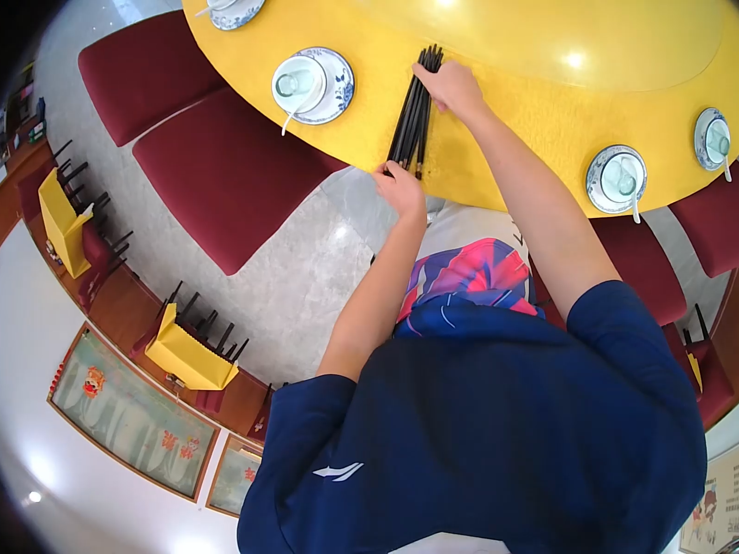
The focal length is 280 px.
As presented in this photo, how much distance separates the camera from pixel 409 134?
1.532ft

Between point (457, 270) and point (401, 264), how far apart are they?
0.097 metres

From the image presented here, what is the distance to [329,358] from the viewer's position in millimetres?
365

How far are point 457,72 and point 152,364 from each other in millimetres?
4166

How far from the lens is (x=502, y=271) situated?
1.369 ft

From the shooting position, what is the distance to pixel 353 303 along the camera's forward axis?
1.306 ft

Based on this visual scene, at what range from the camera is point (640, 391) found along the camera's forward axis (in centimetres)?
11.8

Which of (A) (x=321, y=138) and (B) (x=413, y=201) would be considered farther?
(A) (x=321, y=138)

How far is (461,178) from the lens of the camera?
1.728 feet

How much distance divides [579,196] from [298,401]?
63.8 centimetres

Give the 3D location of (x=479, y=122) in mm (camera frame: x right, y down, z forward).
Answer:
(137, -202, 306)

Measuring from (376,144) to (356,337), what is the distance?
37.3 centimetres

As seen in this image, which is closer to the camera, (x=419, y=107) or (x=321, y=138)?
(x=419, y=107)

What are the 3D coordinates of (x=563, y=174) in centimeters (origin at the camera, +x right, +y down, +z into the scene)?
(38.2, -21.3, 44.5)

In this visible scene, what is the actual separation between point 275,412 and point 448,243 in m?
0.409

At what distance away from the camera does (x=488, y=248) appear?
1.446 ft

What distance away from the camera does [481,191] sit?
1.745 ft

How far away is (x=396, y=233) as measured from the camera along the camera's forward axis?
1.462ft

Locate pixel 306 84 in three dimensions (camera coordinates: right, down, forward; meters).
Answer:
(-0.132, -0.369, 0.446)

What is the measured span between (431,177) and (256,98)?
42.6cm
